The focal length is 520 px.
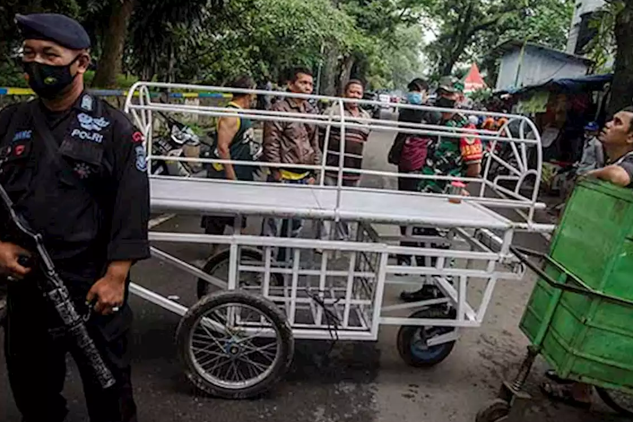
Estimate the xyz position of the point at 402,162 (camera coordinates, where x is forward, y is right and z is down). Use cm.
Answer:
(494, 80, -45)

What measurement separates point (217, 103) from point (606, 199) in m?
12.0

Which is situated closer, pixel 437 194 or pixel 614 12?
pixel 437 194

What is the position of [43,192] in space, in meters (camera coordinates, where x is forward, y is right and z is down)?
(1.87, -0.98, -0.07)

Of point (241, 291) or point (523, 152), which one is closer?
point (241, 291)

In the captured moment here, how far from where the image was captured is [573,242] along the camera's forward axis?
2.64 m

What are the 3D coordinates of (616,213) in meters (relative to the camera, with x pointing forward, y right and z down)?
(2.35, 1.34, 0.01)

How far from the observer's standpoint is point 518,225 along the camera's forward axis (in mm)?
2995

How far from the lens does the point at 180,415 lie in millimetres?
2711

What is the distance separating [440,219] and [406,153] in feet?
6.66

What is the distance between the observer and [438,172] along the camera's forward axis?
470 cm

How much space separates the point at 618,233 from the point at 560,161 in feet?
33.8

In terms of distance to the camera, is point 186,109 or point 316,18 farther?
point 316,18

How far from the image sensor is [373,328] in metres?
3.02

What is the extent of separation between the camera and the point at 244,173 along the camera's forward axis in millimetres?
4943

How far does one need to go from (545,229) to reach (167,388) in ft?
7.66

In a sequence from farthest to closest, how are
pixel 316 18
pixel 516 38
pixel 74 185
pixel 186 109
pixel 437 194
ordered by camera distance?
pixel 516 38, pixel 316 18, pixel 437 194, pixel 186 109, pixel 74 185

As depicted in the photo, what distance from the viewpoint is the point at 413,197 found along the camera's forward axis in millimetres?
3665

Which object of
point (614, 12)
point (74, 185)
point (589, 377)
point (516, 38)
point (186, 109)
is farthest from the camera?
point (516, 38)

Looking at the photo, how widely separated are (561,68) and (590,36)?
2.28 m

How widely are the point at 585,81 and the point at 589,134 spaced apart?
3.53 ft

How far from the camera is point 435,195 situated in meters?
3.78

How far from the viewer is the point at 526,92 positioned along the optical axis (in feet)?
41.9
